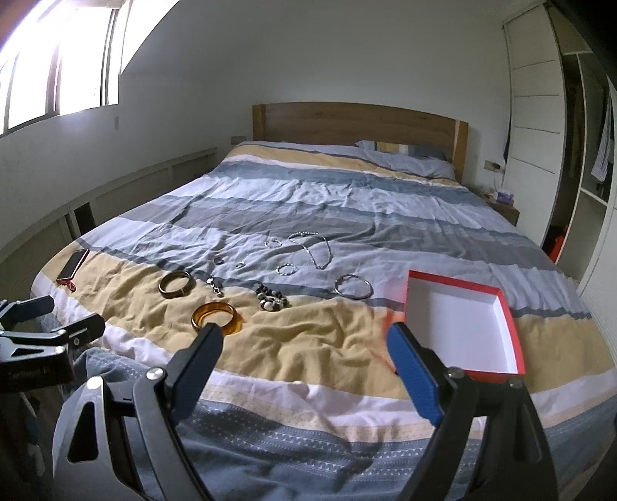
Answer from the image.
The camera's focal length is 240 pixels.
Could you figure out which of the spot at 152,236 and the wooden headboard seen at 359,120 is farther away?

When the spot at 152,236 and the wooden headboard seen at 359,120 are compared by camera distance, the farther is the wooden headboard seen at 359,120.

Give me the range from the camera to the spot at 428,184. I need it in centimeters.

The spot at 428,184 lies at roughly 122.8 cm from the camera.

